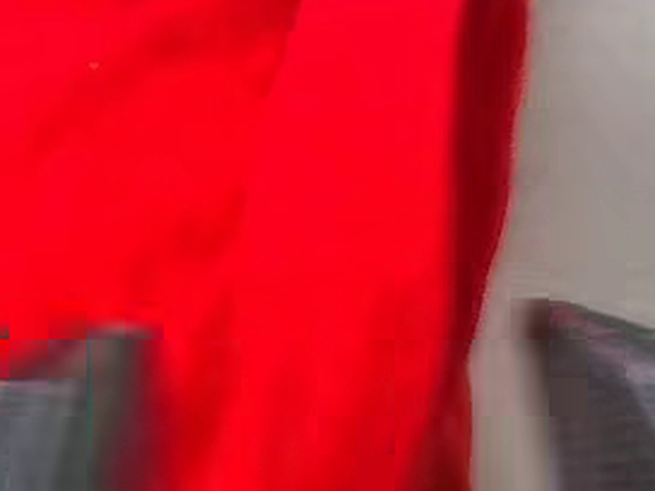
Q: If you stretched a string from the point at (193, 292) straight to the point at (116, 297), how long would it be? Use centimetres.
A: 1.1 cm
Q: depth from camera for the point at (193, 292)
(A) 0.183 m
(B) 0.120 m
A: (B) 0.120 m
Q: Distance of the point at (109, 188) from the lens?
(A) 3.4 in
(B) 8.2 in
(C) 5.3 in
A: (C) 5.3 in
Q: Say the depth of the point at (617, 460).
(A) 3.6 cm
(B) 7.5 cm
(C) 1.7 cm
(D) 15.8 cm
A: (B) 7.5 cm
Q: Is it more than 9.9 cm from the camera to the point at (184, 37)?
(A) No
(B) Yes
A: (B) Yes
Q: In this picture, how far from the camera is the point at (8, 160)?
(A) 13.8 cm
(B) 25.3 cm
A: (A) 13.8 cm
